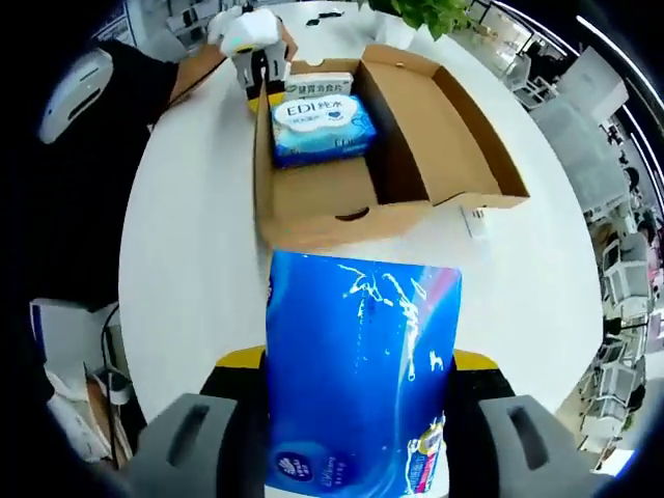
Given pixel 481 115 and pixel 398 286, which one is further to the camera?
pixel 481 115

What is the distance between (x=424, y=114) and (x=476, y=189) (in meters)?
0.12

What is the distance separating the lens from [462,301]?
26.3 cm

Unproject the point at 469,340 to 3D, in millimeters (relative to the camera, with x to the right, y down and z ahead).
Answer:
(165, 120, 250)

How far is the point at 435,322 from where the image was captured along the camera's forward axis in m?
0.08

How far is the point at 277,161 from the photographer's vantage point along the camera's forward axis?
0.25 meters

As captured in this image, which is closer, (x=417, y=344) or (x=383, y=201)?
(x=417, y=344)

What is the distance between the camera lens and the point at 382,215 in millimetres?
194

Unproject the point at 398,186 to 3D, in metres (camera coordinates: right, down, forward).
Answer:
(0.057, -0.077, 0.235)

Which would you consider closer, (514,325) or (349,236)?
(349,236)

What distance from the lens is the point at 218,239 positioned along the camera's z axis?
0.801ft

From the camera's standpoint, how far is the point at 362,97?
0.902ft

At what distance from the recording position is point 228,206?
25.7cm

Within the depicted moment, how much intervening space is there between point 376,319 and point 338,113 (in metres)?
0.26

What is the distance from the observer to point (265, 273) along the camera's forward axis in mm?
242

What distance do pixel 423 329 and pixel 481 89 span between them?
2.593ft

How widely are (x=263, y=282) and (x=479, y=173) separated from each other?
0.30 meters

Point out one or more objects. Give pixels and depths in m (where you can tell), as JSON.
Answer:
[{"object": "open brown shoe box", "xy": [310, 197], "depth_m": 0.270}, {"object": "blue soft pack", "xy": [363, 323], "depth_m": 0.081}, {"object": "blue EDI wipes pack", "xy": [315, 125], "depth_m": 0.230}, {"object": "potted plant", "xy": [436, 10]}, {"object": "white table", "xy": [187, 270], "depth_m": 0.228}, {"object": "white carton", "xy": [320, 81], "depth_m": 0.260}]
